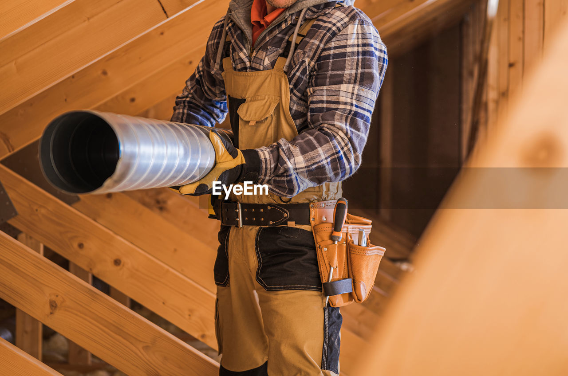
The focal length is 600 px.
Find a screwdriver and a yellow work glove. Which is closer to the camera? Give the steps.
Screwdriver: at (338, 229), depth ≈ 142.2 cm
Yellow work glove: at (220, 169), depth ≈ 121.3 cm
Compare the depths: 121.3 < 142.2
Closer: yellow work glove
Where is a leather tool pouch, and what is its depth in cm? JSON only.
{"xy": [344, 256], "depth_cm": 143.9}
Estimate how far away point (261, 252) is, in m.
1.426
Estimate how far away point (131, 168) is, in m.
1.020
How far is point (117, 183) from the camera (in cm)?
102.8
